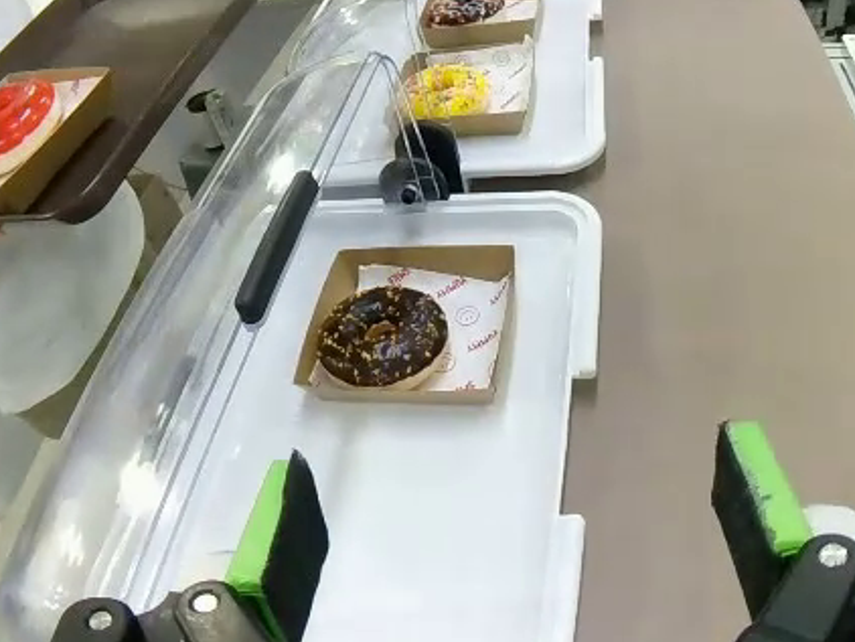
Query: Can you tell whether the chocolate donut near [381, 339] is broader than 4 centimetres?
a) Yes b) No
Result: a
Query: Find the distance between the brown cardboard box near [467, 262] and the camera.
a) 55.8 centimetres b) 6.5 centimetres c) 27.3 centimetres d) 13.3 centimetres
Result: a
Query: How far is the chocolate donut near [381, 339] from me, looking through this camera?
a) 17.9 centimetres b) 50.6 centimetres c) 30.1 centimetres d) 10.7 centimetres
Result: b
